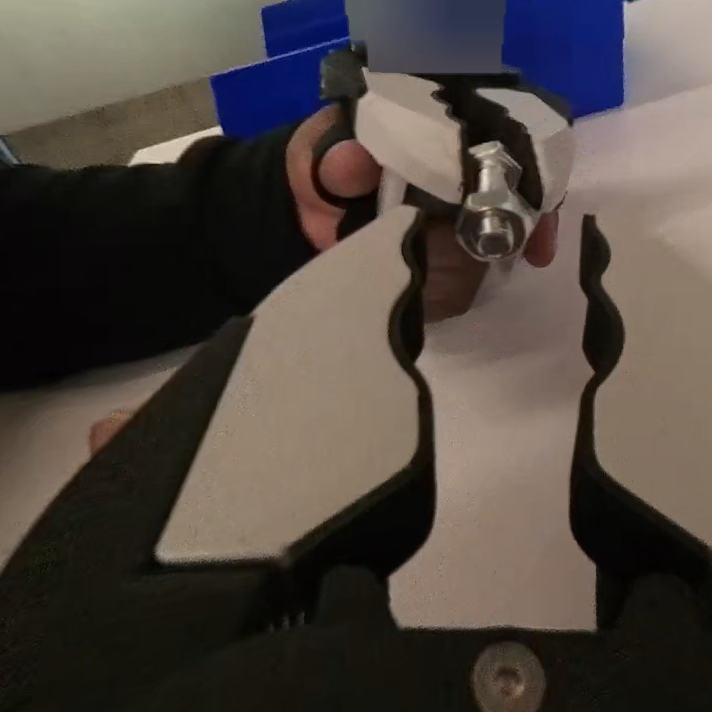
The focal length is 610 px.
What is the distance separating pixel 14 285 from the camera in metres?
0.350

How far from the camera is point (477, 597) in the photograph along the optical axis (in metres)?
0.199

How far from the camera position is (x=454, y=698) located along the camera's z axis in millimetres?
52

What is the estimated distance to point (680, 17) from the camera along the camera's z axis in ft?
1.562

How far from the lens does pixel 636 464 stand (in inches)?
2.65

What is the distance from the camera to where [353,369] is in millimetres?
86
